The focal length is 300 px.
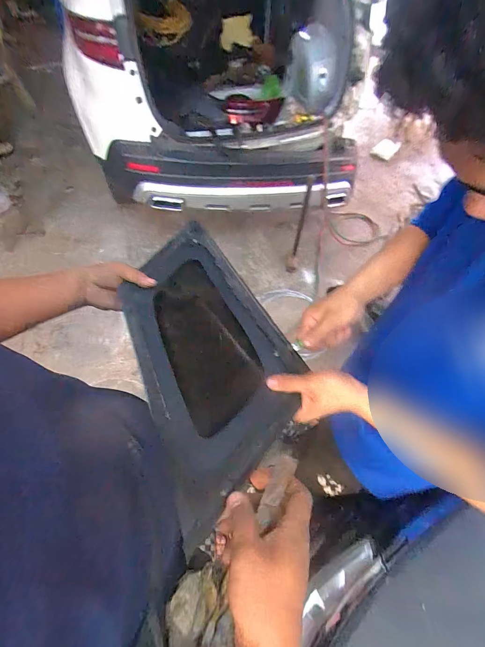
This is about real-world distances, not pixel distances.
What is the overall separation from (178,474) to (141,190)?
66.08 inches

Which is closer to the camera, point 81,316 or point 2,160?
point 81,316

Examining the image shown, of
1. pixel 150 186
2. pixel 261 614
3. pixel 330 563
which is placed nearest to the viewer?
pixel 261 614

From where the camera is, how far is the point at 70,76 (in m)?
1.48

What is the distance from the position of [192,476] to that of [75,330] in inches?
12.55

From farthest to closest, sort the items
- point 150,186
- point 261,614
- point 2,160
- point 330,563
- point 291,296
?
point 2,160 > point 291,296 > point 150,186 > point 330,563 > point 261,614

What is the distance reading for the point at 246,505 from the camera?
0.32 metres

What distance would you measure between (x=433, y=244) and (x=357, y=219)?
204.6cm

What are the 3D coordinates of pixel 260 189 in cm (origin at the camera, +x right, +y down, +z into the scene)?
(10.5, -77.7, 175.3)

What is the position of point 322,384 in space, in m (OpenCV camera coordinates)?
(0.113, 0.086, 0.426)

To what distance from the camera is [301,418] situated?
435 millimetres

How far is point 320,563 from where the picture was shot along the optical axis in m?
0.59

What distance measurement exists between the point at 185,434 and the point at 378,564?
42.2 centimetres

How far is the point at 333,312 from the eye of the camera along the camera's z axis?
49.3 cm

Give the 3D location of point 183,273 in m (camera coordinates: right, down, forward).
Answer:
(-0.114, -0.098, 0.588)

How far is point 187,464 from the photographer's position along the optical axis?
1.203ft

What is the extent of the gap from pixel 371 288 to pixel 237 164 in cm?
143.2

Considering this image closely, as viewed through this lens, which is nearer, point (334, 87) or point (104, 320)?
point (104, 320)

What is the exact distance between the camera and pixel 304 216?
1957mm

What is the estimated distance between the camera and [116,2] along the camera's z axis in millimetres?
1233

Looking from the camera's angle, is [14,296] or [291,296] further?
[291,296]

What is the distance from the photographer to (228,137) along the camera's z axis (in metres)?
1.58

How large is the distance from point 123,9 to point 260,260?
134.4 cm
